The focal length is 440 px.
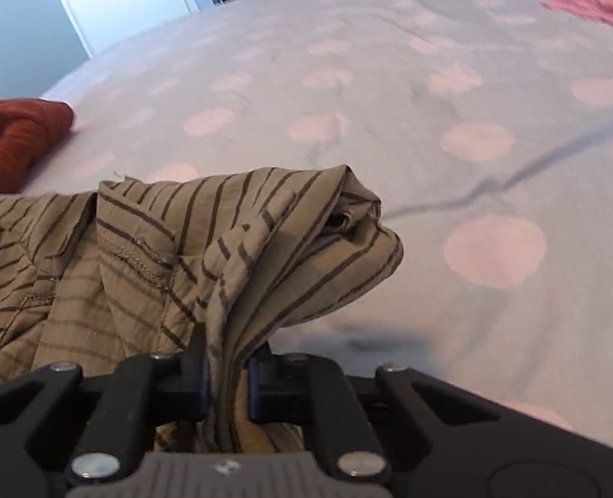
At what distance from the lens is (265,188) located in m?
0.167

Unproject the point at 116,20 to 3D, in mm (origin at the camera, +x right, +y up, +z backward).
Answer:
(-1148, 1444, -2398)

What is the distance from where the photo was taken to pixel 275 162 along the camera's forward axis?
1.483 feet

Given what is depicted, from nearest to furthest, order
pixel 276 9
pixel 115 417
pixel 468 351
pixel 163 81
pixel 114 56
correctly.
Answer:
pixel 115 417 → pixel 468 351 → pixel 163 81 → pixel 276 9 → pixel 114 56

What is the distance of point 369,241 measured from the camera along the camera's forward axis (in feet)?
0.491

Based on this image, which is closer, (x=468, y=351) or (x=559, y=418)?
(x=559, y=418)

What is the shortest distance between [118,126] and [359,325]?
600mm

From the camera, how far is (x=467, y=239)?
0.981 ft

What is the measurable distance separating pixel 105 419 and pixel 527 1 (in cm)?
89.7

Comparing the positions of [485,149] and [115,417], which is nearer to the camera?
[115,417]

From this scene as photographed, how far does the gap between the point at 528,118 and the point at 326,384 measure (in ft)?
1.324

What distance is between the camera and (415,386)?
0.086m

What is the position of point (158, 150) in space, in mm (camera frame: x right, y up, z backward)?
(-191, 129, -559)

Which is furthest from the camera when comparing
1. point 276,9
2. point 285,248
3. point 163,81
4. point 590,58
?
point 276,9

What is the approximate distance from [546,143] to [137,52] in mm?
1212

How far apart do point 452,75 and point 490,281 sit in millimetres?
330

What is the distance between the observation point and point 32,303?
0.206m

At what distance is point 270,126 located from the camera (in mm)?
523

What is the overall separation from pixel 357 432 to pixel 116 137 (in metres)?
0.692

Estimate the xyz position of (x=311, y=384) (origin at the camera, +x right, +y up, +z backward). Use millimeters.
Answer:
(2, -27, -87)

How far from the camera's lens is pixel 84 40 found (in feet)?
8.172

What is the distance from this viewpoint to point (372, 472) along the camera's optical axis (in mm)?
57

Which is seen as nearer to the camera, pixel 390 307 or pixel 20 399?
pixel 20 399
